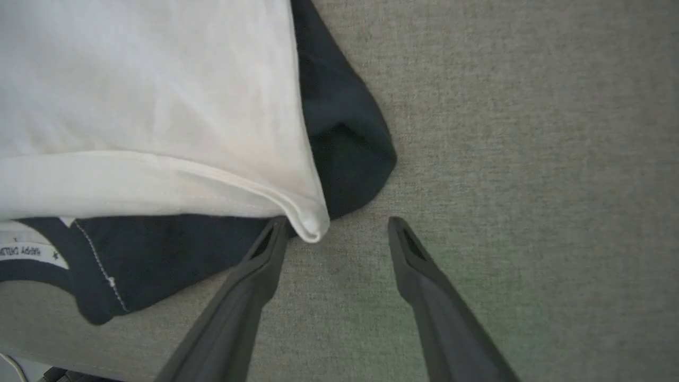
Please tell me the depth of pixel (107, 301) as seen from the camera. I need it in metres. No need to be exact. Roughly 0.11 m.
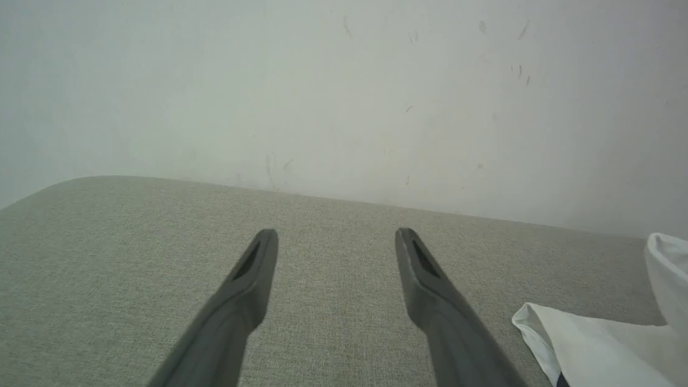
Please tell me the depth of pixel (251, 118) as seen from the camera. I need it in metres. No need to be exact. Roughly 0.53 m.
